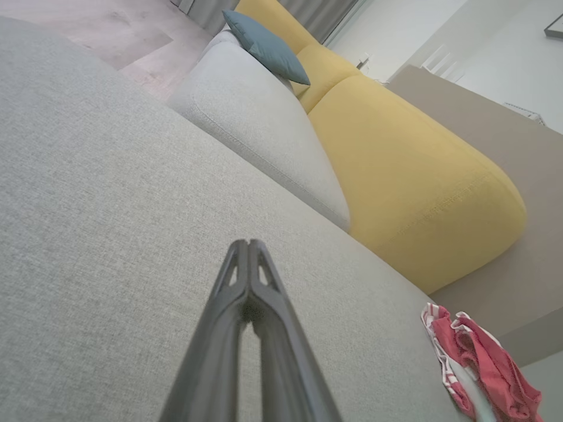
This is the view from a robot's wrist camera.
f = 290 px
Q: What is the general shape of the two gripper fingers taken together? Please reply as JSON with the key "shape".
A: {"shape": "tapered, narrowing to a point"}
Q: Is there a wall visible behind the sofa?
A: Yes, there is.
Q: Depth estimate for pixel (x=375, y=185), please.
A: around 91.3cm
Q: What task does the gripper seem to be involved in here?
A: Possibly picking up the crumpled cloth
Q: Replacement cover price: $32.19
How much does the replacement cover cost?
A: The replacement cover costs $32.19.
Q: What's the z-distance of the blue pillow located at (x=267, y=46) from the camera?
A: around 158.0cm
